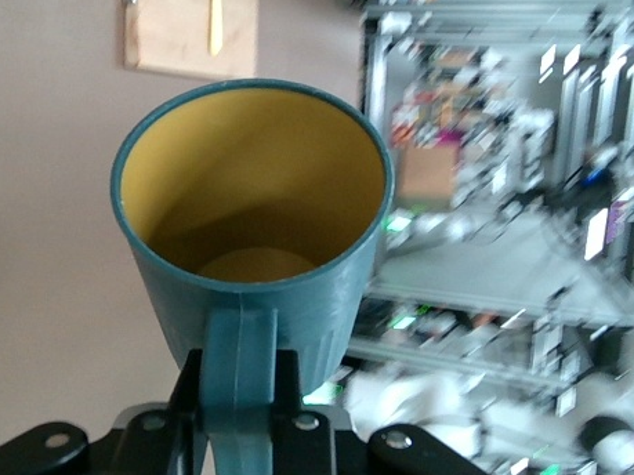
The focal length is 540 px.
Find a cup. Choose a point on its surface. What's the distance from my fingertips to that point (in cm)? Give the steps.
Where the fingertips would meet: at (241, 379), depth ≈ 16.4 cm
Cup: at (253, 184), depth ≈ 20.3 cm
Forward = object depth − fingertip depth = 20.3 − 16.4 = 3.9 cm
Right of the fingertips ≈ 0.2 cm
Down from the fingertips ≈ -6.0 cm
Straight-line distance = √(forward² + right² + down²) = √(3.9² + 0.2² + (-6.0)²) = 7.2 cm
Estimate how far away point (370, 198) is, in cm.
17.7
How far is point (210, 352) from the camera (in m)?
0.128
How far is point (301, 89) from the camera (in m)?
0.176
